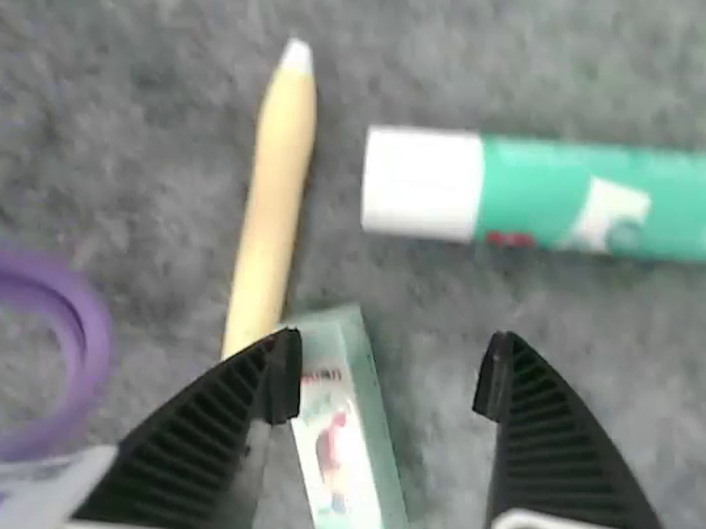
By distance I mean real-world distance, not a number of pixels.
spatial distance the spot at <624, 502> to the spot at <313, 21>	102 mm
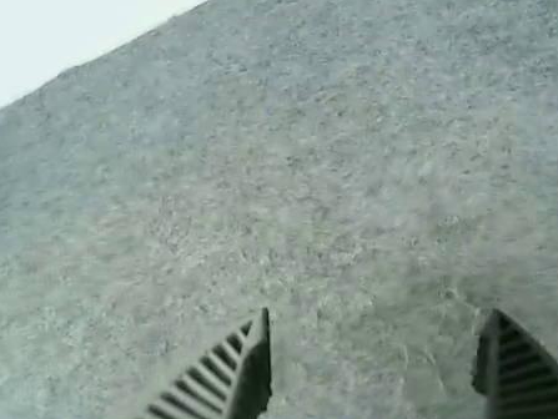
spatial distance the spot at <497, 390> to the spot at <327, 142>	270 mm
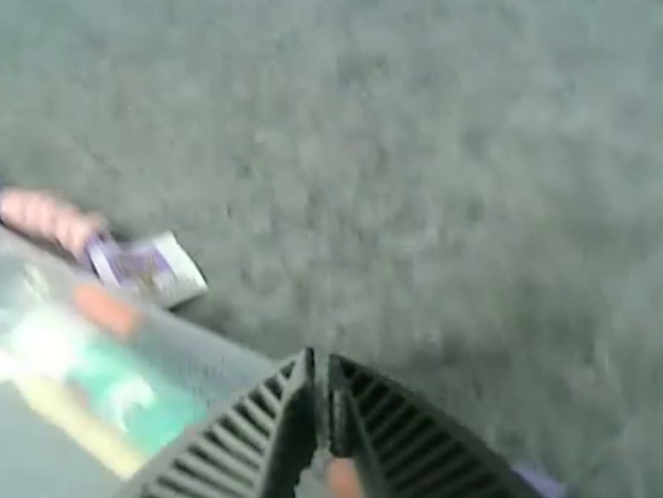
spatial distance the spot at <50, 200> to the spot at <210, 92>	63 mm
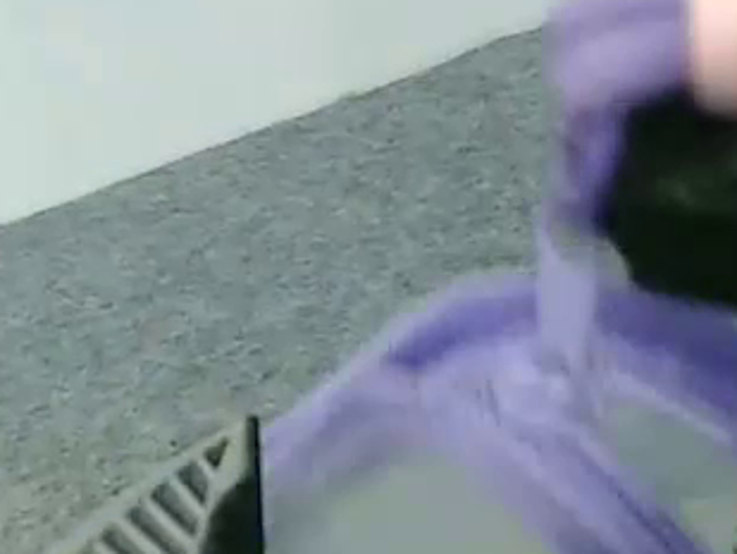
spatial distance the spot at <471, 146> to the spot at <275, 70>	133 mm
